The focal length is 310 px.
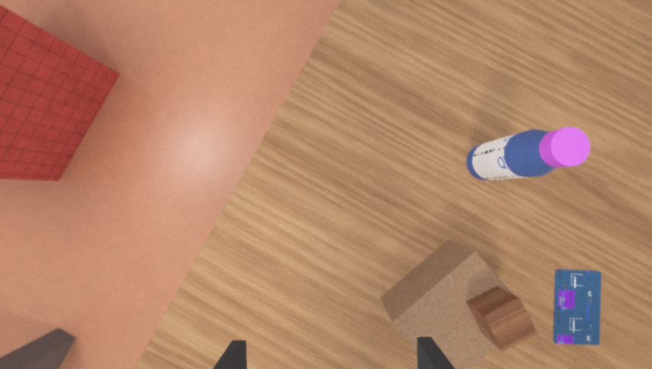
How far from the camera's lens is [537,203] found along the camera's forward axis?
14.18 inches

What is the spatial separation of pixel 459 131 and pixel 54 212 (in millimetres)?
1603

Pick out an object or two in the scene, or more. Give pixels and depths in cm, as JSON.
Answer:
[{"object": "bottle", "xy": [528, 154], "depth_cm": 25.8}, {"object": "box", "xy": [444, 303], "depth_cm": 28.9}, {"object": "cube", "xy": [501, 317], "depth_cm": 25.6}, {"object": "card", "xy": [577, 307], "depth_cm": 35.7}]

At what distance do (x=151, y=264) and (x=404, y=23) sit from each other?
1.344 m

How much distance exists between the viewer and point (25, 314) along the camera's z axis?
127.5 centimetres

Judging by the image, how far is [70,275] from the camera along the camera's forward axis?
128.0cm

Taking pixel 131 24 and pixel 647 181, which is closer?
pixel 647 181

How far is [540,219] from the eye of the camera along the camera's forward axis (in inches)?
14.16

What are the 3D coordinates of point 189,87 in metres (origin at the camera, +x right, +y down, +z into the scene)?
(-0.581, -0.414, 1.301)

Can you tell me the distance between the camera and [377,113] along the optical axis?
36.1 cm

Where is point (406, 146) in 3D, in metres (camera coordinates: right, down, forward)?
(0.095, -0.045, 0.361)

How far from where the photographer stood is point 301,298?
35.6 cm

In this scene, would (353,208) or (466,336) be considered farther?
(353,208)

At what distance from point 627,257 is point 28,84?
1.505 meters

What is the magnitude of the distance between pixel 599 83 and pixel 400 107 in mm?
239

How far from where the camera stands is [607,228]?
36.0 cm

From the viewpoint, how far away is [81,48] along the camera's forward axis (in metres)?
1.301

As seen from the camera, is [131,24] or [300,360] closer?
[300,360]
